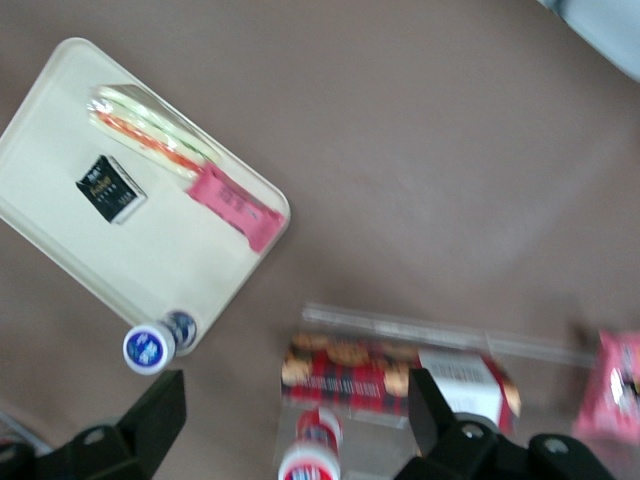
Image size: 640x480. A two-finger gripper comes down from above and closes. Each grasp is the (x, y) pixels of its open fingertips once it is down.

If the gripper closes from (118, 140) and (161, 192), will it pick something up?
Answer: No

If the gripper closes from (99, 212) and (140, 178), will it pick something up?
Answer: Yes

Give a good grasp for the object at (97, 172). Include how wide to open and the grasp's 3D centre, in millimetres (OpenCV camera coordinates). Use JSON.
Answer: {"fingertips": [[95, 211], [128, 161]], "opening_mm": 83, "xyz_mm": [-283, -72, 510]}

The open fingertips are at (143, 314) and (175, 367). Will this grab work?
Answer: Yes

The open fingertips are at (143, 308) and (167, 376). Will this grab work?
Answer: Yes

